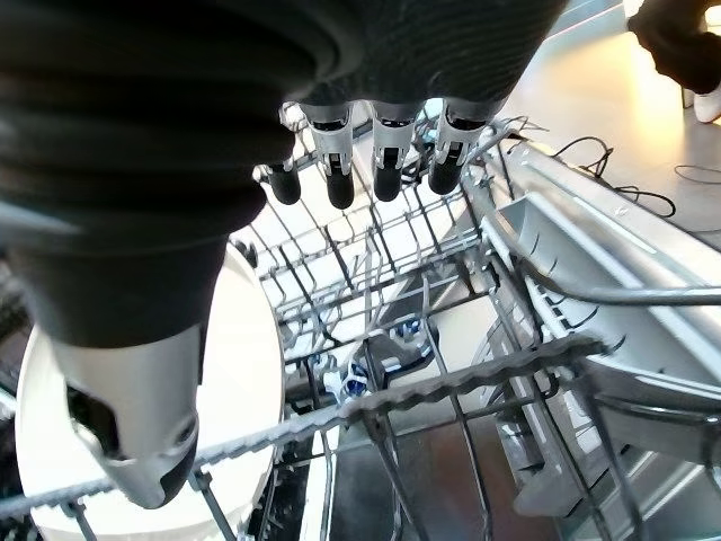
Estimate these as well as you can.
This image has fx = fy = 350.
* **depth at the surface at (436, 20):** 61 mm.
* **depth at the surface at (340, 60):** 61 mm.
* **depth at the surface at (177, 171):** 45 mm.
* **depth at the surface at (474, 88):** 81 mm.
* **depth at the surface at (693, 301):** 135 mm.
